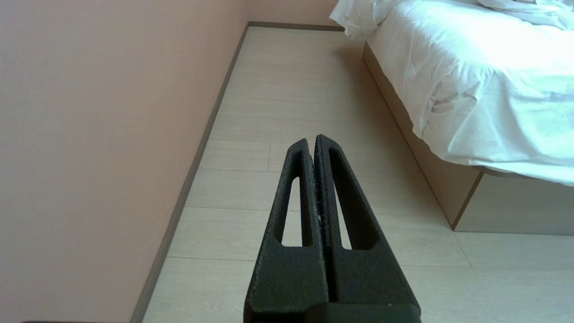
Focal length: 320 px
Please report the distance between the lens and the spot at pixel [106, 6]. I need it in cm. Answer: 55.5
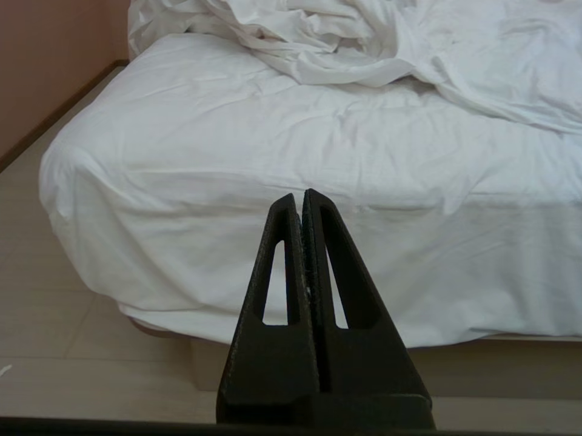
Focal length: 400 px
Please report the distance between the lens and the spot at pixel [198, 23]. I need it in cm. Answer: 86.0
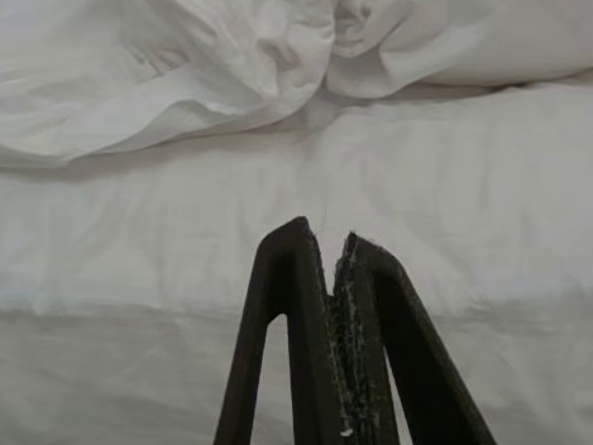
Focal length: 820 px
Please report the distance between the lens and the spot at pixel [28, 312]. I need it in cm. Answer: 37.7
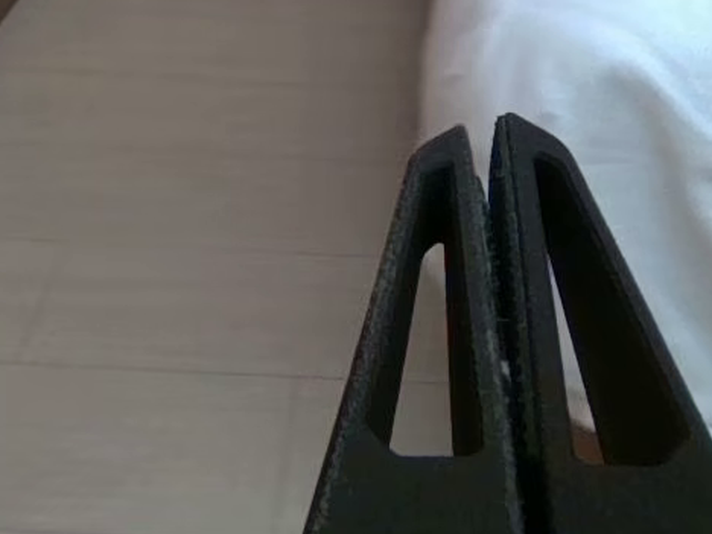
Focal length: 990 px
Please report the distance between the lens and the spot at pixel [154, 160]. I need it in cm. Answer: 131.2
